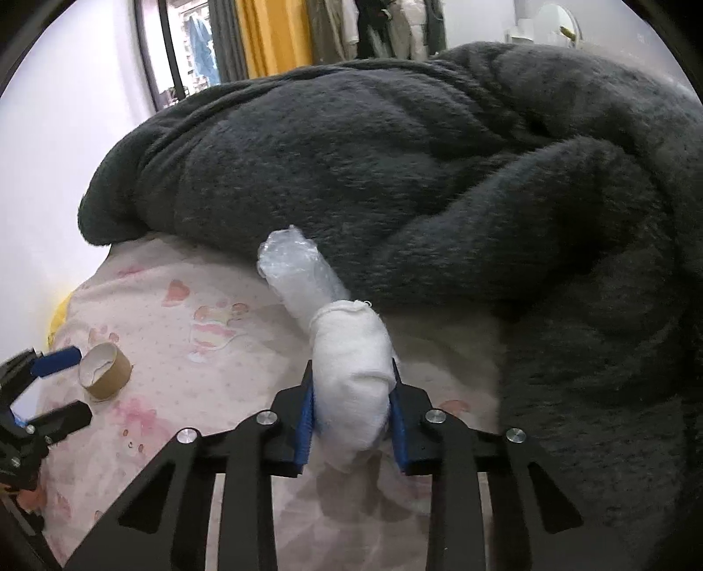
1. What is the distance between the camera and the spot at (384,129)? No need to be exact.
About 142 millimeters from the camera.
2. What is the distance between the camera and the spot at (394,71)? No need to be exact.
About 156 millimeters from the camera.
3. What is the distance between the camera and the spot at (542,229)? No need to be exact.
About 95 millimeters from the camera.
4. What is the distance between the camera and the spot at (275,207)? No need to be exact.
About 156 millimeters from the camera.
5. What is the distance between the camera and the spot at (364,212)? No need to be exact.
About 146 millimeters from the camera.
